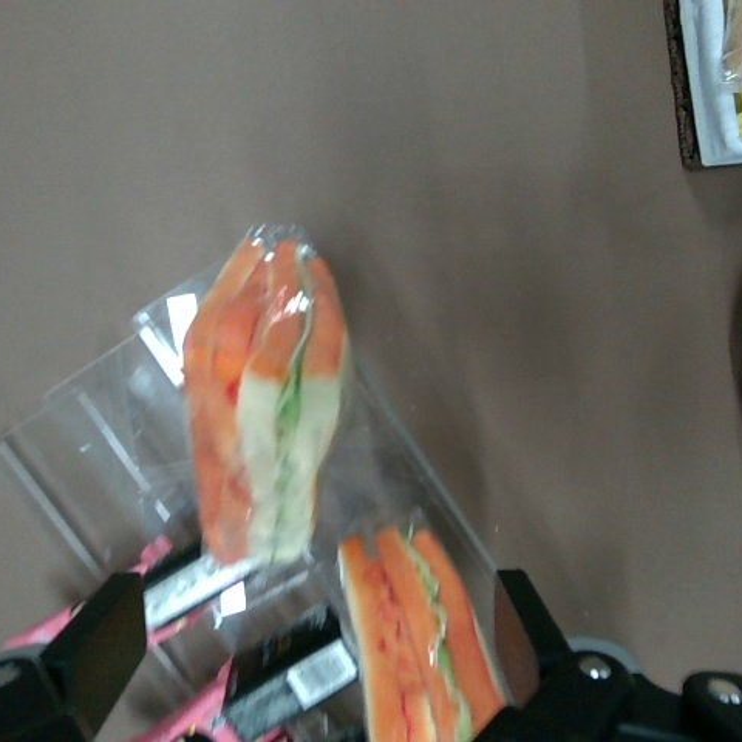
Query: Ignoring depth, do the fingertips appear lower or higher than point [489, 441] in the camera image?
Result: lower
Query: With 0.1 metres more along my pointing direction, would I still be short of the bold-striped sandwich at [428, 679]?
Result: no
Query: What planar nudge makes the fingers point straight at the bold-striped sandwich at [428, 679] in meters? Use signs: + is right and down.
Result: 0.035, 0.071
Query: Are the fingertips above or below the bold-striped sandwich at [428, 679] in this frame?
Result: above
